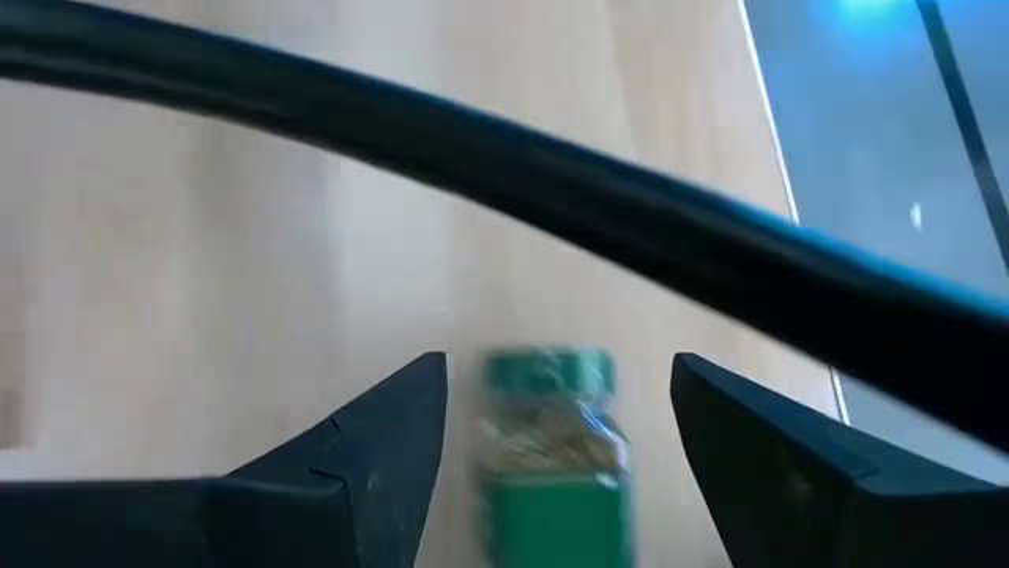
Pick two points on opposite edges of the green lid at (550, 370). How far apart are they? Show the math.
Physical span ≈ 1.3 cm
Opposite edges: (550, 349), (550, 395)
Apparent span = 395 − 349 = 46 px
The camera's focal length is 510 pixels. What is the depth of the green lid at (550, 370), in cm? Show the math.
Distance from the camera = focal length × physical span ÷ apparent span = 510 × 1.3 ÷ 46 = 14.4 cm
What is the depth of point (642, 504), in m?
0.185
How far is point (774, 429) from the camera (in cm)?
7.0
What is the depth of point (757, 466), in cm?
7.4
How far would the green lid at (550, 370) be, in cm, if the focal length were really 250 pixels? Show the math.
Distance from the camera = focal length × physical span ÷ apparent span = 250 × 1.3 ÷ 46 = 7.1 cm
